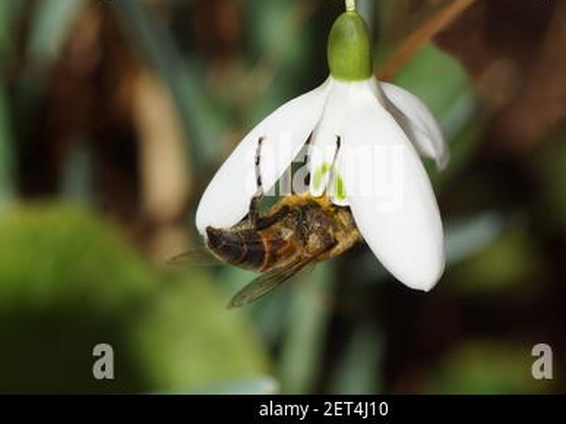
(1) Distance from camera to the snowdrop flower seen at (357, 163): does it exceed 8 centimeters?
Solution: yes
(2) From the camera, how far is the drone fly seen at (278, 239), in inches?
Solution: 6.0 inches
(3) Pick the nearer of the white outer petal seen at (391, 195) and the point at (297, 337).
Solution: the white outer petal seen at (391, 195)
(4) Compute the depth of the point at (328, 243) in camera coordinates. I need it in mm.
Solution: 153 millimeters
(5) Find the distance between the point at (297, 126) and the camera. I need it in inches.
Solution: 5.9 inches
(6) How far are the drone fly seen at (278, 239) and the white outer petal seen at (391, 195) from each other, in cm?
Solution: 1.1 centimeters
